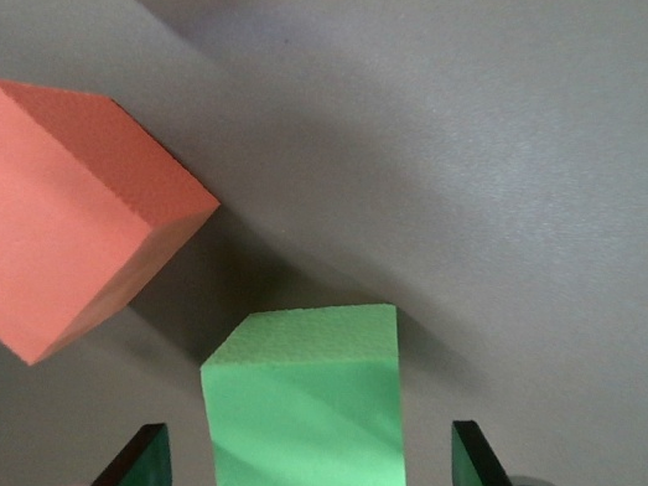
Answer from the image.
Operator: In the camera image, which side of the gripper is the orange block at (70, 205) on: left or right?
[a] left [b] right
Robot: [a] left
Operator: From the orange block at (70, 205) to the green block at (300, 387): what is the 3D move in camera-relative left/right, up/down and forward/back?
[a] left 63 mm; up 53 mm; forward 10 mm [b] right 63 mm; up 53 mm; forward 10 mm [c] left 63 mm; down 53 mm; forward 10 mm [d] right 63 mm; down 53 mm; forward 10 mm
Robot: [d] right 63 mm; down 53 mm; forward 10 mm
